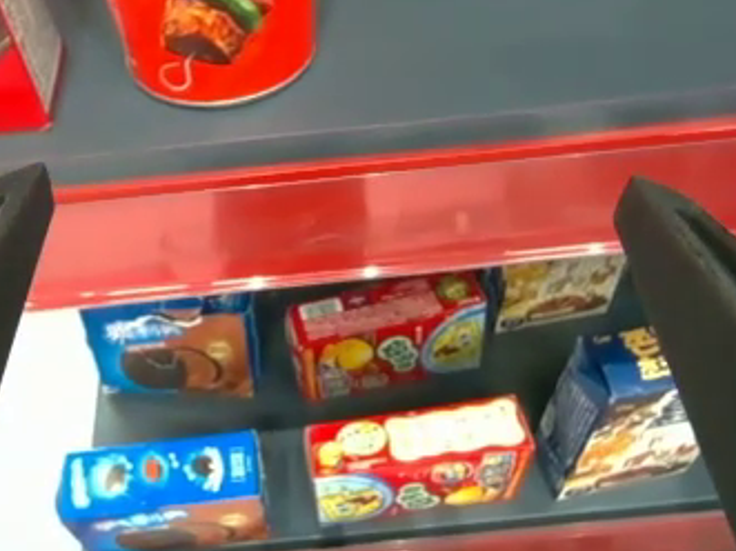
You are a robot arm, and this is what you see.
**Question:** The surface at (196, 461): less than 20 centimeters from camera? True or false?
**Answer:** false

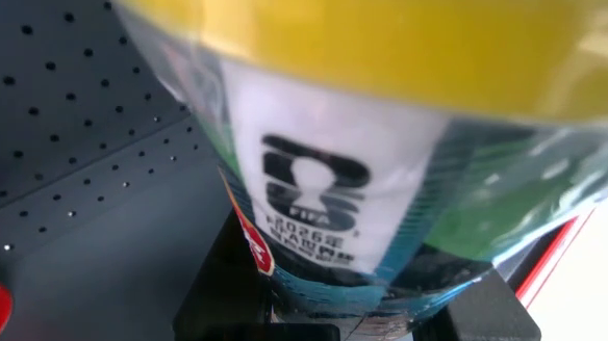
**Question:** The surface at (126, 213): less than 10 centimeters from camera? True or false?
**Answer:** false

